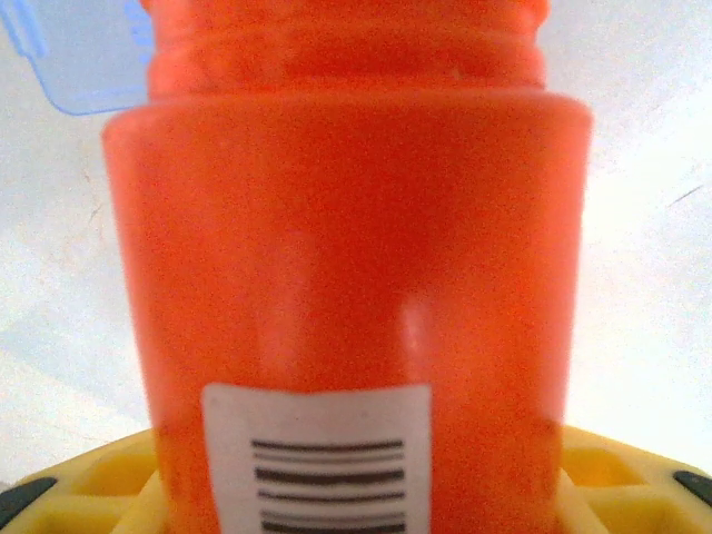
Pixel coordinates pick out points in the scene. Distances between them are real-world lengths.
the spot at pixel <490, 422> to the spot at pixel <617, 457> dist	0.032 m
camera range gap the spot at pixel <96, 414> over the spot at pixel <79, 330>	0.050 m
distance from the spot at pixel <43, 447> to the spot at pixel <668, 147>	0.390 m
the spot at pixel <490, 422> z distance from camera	0.051 m
